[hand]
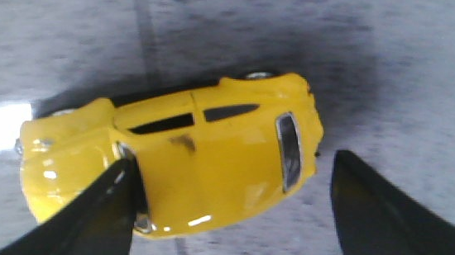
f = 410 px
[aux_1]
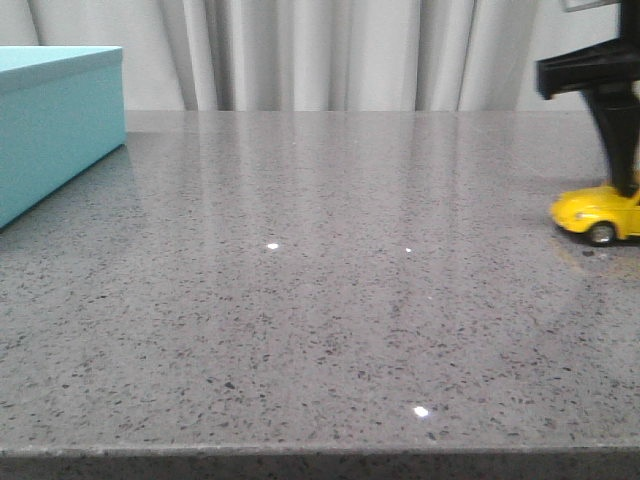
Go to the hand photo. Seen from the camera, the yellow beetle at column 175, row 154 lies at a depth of 11.1cm.
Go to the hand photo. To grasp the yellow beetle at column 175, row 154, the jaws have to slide left.
